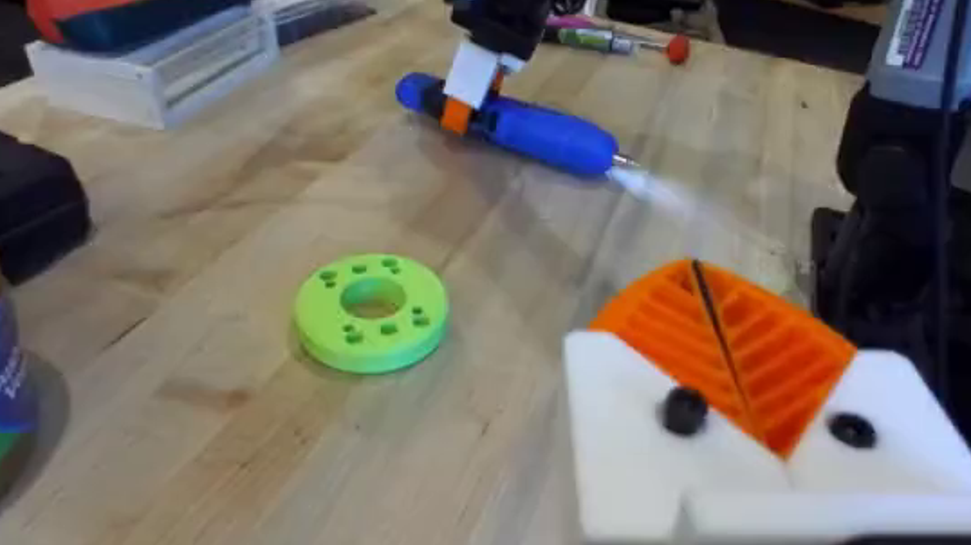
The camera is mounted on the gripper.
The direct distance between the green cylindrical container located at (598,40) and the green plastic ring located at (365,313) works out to 54 centimeters.
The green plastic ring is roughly 8 centimeters across.
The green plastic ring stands 2 centimeters high.
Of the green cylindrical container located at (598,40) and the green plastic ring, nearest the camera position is the green plastic ring.
